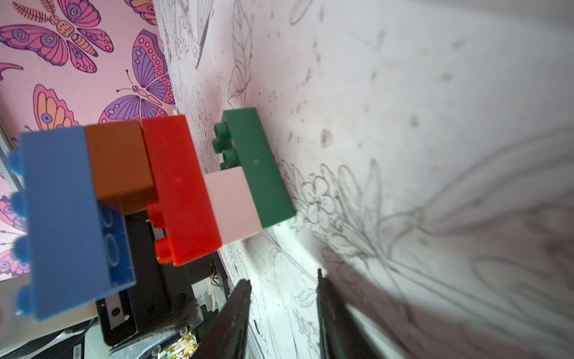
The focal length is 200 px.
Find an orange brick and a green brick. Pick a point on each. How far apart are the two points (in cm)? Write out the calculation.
Orange brick: pixel (124, 187), depth ≈ 8.3 cm
Green brick: pixel (246, 151), depth ≈ 10.7 cm
Offset across the image ≈ 4.8 cm
Depth offset = 10.7 - 8.3 = 2.4 cm
Straight-line distance = √(offset across the image² + depth offset²) = √(4.8² + 2.4²) = 5.4 cm
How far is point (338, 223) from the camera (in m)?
0.077
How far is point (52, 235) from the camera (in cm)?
7.0
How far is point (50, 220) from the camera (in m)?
0.071
